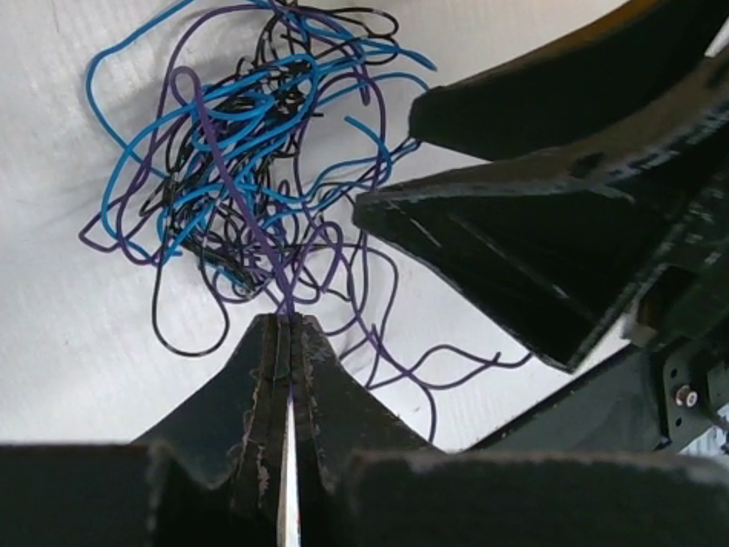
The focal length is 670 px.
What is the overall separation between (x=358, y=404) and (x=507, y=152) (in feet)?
0.568

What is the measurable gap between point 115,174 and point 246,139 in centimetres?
5.2

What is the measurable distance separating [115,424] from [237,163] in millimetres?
121

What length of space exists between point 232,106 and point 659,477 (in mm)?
240

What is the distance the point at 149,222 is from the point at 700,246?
0.624 ft

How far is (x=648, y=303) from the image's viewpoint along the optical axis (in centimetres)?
18.8

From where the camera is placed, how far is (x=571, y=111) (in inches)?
8.86

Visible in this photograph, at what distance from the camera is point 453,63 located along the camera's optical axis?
0.309 m

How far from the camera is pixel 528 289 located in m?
0.194

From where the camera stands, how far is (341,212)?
0.984 feet

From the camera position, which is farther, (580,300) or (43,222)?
(43,222)

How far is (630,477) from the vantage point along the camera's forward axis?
34mm

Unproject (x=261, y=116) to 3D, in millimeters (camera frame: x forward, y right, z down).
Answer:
(255, -41, -61)

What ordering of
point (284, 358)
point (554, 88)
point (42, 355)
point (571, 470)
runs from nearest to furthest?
point (571, 470)
point (284, 358)
point (554, 88)
point (42, 355)

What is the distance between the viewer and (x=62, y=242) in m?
0.241

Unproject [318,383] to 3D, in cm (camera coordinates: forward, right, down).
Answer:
(10.0, -0.7, 1.6)

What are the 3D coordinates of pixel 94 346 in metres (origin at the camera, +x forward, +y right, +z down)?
(0.258, -0.110, 0.030)

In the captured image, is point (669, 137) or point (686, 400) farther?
point (686, 400)

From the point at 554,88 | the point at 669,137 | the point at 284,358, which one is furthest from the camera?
the point at 554,88

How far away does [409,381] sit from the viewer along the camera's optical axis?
13.66 inches

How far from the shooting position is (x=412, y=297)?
1.094 ft

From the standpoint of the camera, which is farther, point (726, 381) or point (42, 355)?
point (726, 381)

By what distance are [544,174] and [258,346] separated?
9.1 cm
